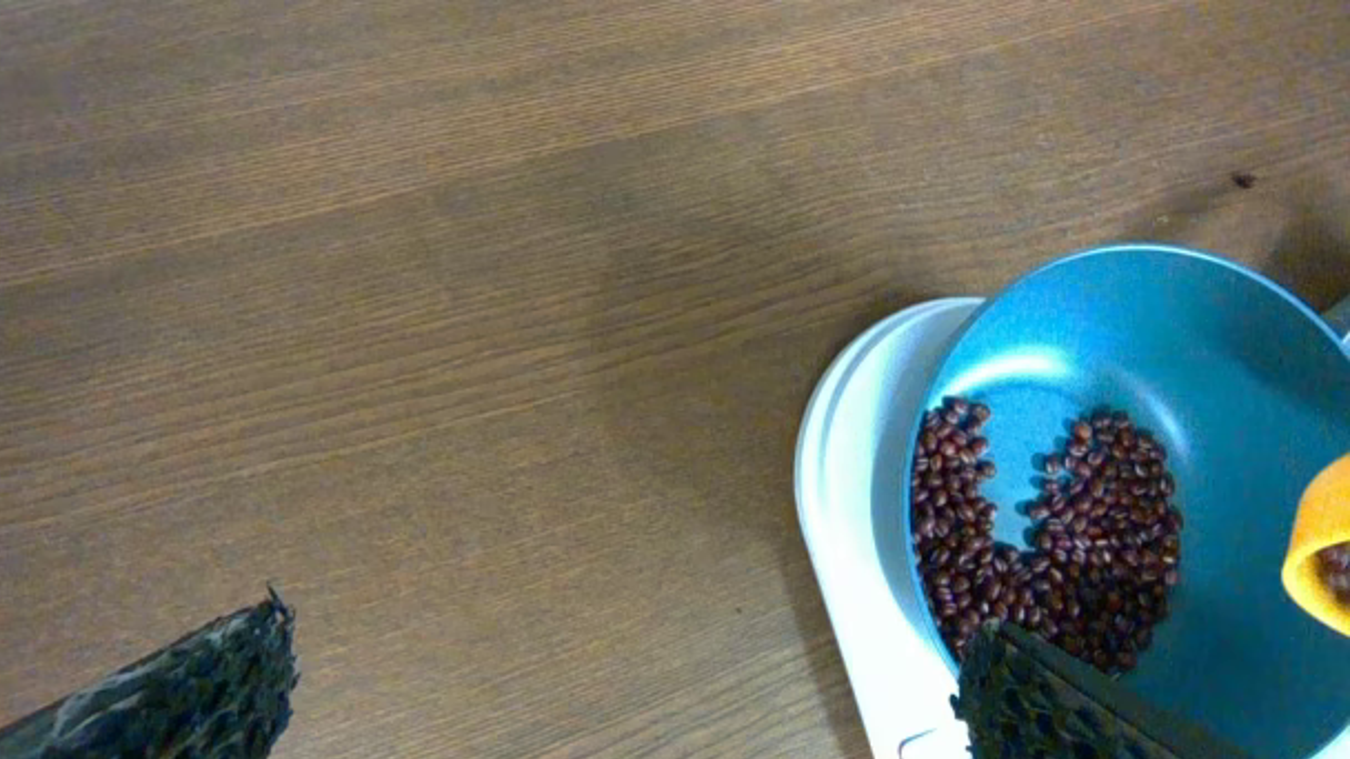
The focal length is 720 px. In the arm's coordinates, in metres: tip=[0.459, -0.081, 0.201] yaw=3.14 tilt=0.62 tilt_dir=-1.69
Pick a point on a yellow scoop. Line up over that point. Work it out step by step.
Yellow scoop: at (1308, 535)
Where the gripper would land: (598, 561)
Error right in the image ≈ 0.141 m
Error up in the image ≈ 0.015 m
Image right, in the arm's axes = (cos(yaw), sin(yaw)) = (cos(3.14), sin(3.14)) = (-1.000, 0.002)
Image up, in the arm's axes = (-sin(yaw), cos(yaw)) = (-0.002, -1.000)
Move = error right * image right + error up * image up = 0.141 * (-1.000, 0.002) + 0.015 * (-0.002, -1.000) = (-0.141, -0.015) m
New position = tip + move = (0.459, -0.081) + (-0.141, -0.015) = (0.318, -0.096) m
Distance to move = sqrt((-0.141)^2 + (-0.015)^2) = 0.142 m
Lined up before moving (within 0.02 m)? 0.142 >= 0.02, so no
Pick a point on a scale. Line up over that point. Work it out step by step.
Scale: at (869, 398)
Where the gripper would land: (598, 561)
Error right in the image ≈ 0.103 m
Error up in the image ≈ 0.064 m
Image right, in the arm's axes = (cos(yaw), sin(yaw)) = (cos(3.14), sin(3.14)) = (-1.000, 0.002)
Image up, in the arm's axes = (-sin(yaw), cos(yaw)) = (-0.002, -1.000)
Move = error right * image right + error up * image up = 0.103 * (-1.000, 0.002) + 0.064 * (-0.002, -1.000) = (-0.103, -0.064) m
New position = tip + move = (0.459, -0.081) + (-0.103, -0.064) = (0.356, -0.145) m
Distance to move = sqrt((-0.103)^2 + (-0.064)^2) = 0.121 m
Lined up before moving (within 0.02 m)? 0.121 >= 0.02, so no
